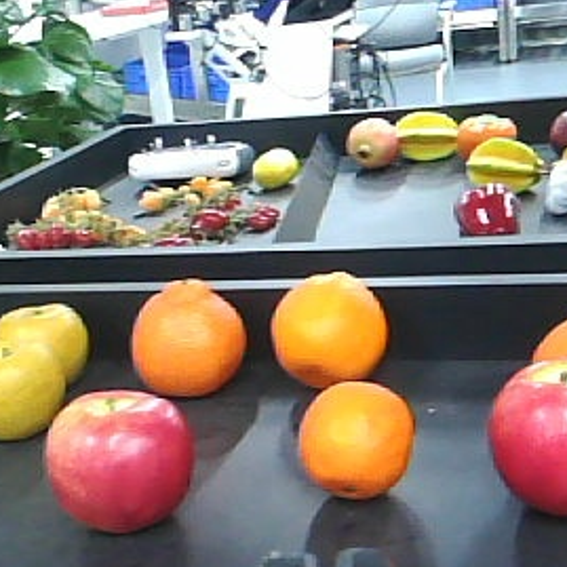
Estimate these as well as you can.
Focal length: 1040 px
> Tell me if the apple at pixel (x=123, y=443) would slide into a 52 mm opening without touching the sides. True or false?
False.
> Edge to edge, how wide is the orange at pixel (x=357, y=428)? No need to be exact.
About 73 mm, judging by the image.
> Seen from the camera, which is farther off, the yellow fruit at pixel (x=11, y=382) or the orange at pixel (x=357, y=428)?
The yellow fruit lies farther out.
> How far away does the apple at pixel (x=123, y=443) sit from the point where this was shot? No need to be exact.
Somewhere near 640 mm.
